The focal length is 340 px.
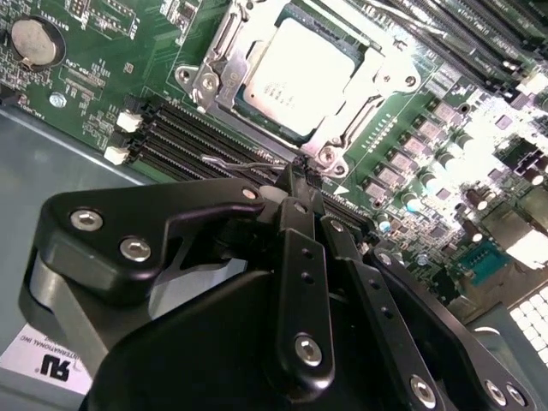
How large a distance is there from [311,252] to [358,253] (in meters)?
0.027

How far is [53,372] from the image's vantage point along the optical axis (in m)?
0.103

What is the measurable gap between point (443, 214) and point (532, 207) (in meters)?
0.044

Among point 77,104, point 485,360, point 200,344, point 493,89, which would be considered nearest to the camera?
point 200,344

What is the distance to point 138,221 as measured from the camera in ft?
0.256

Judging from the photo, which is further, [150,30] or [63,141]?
[63,141]

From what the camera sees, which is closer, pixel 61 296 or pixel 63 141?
pixel 61 296

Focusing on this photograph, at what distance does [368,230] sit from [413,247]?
4.1 cm

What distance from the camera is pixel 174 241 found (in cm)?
9.0

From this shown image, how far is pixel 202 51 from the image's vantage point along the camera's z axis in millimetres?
160

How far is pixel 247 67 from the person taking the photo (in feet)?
0.511

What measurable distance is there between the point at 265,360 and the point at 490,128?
170 mm

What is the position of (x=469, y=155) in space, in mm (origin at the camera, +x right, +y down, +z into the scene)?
(105, -26, 179)

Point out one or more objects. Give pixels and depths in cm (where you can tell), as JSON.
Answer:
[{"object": "cpu cover", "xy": [224, 79], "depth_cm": 15.9}, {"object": "thin wire locking lever", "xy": [244, 166]}]

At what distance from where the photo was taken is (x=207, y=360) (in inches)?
2.41

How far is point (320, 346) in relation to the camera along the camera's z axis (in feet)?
0.216

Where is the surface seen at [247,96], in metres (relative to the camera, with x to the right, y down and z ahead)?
(-0.012, -0.051, 0.162)

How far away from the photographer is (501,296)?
0.630 feet
